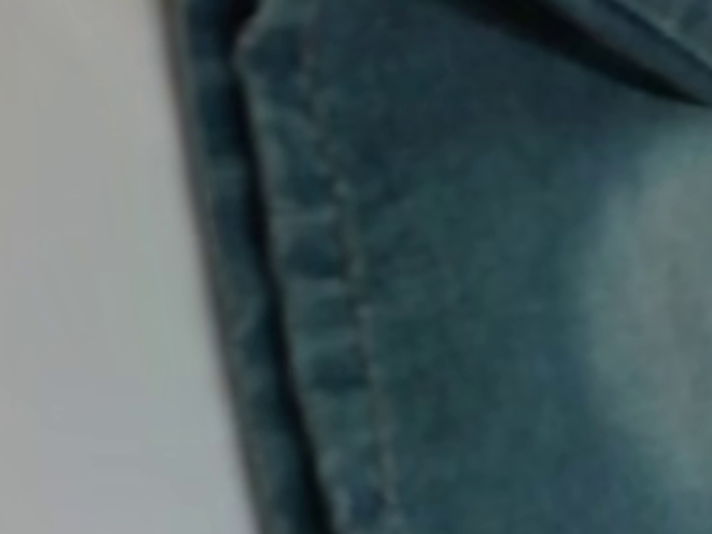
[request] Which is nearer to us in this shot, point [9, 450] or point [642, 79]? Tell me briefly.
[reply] Point [9, 450], it seems.
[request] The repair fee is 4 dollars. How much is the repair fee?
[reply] The repair fee is 4 dollars.
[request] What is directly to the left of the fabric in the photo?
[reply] A plain pale grey surface
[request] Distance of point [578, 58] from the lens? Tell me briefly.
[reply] 0.263 metres, roughly.
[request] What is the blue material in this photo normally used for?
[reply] Making clothes such as jeans
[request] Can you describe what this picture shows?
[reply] It is a blurry close-up of blue denim fabric with a stitched seam and a faded patch, beside a plain pale grey surface.
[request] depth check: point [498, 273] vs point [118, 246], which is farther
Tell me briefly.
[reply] Point [498, 273], I'd say.
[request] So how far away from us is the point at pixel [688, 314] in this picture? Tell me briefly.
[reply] About 0.282 metres.
